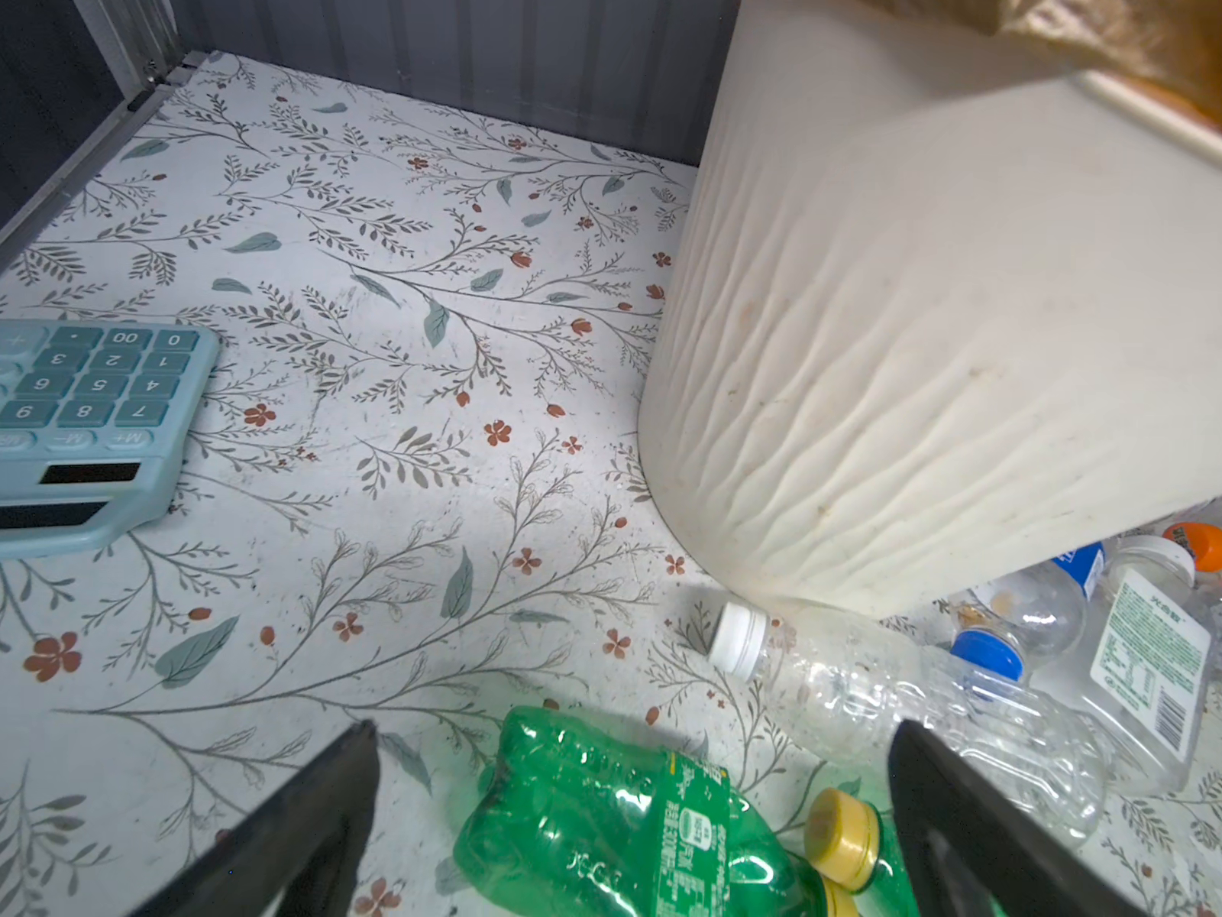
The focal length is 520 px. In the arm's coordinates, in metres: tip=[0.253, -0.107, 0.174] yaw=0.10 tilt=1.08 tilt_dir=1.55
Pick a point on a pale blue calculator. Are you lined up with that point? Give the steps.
Pale blue calculator: at (43, 412)
Where the gripper would land if lowered vertically: (559, 799)
Gap right in the image ≈ -0.247 m
Gap up in the image ≈ 0.144 m
Image right, in the arm's axes = (cos(yaw), sin(yaw)) = (cos(0.10), sin(0.10)) = (0.995, 0.100)
Image up, in the arm's axes = (-sin(yaw), cos(yaw)) = (-0.100, 0.995)
Move = gap right · image right + gap up · image up = -0.247 · (0.995, 0.100) + 0.144 · (-0.100, 0.995) = (-0.260, 0.119) m
Target = tip + move = (0.253, -0.107) + (-0.260, 0.119) = (-0.007, 0.012) m
Distance to move = √((-0.260)² + 0.119²) = 0.286 m
Lined up (within 0.02 m)? 0.286 ≥ 0.02, so no
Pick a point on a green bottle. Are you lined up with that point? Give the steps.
Green bottle: at (608, 829)
Where the gripper would land if lowered vertically: (559, 799)
Gap right in the image ≈ 0.019 m
Gap up in the image ≈ -0.008 m
Image right, in the arm's axes = (cos(yaw), sin(yaw)) = (cos(0.10), sin(0.10)) = (0.995, 0.100)
Image up, in the arm's axes = (-sin(yaw), cos(yaw)) = (-0.100, 0.995)
Move = gap right · image right + gap up · image up = 0.019 · (0.995, 0.100) + (-0.008) · (-0.100, 0.995) = (0.020, -0.006) m
Target = tip + move = (0.253, -0.107) + (0.020, -0.006) = (0.273, -0.113) m
Distance to move = √(0.020² + (-0.006)²) = 0.021 m
Lined up (within 0.02 m)? 0.021 ≥ 0.02, so no
